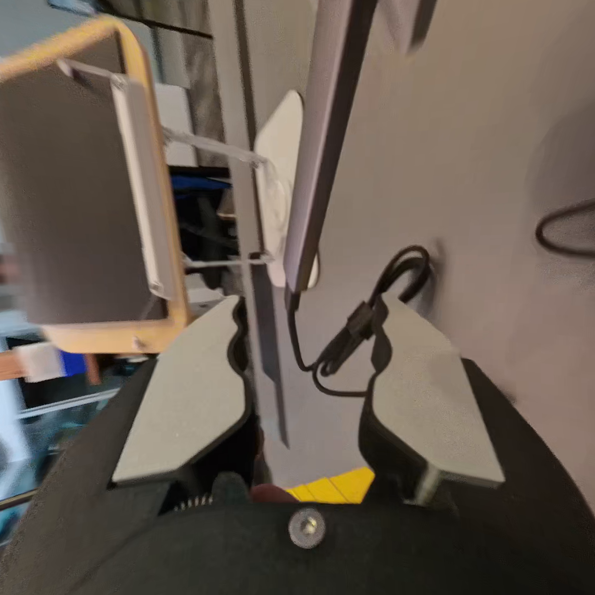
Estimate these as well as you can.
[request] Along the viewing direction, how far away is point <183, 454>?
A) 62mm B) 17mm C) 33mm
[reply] A
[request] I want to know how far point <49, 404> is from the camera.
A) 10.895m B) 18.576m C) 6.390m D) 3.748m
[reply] D
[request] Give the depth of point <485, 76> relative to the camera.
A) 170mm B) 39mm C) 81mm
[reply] A
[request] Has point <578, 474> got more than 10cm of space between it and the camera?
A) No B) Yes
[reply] B
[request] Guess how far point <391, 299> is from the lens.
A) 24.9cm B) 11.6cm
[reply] B
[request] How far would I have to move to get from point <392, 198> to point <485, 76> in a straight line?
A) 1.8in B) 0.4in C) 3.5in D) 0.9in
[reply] C
